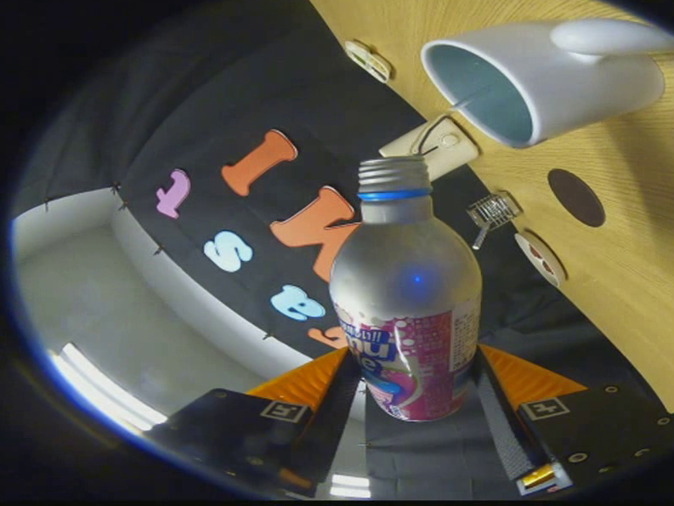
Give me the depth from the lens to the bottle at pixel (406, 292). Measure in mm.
roughly 94 mm

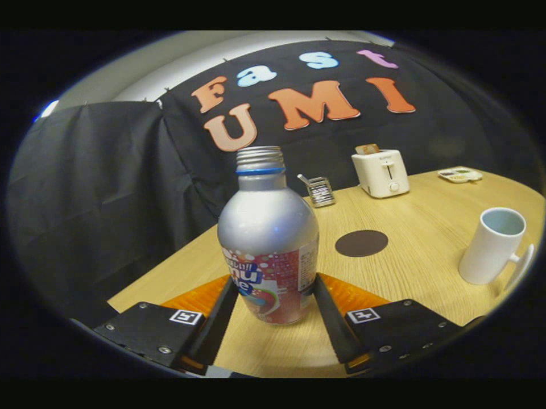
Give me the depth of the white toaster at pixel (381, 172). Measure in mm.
roughly 448 mm

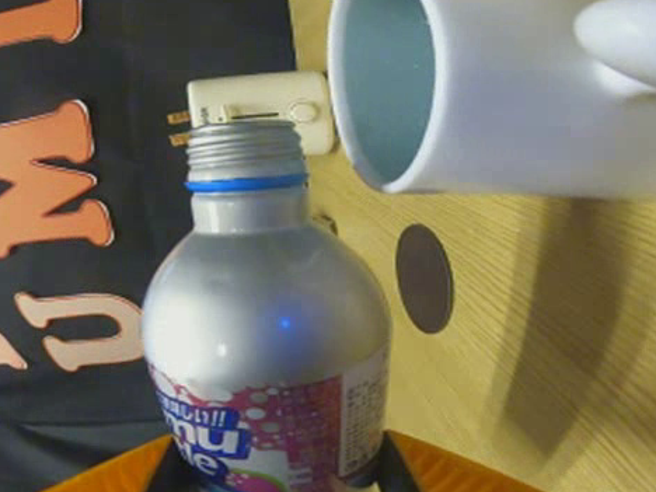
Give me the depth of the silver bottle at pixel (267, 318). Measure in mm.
roughly 97 mm

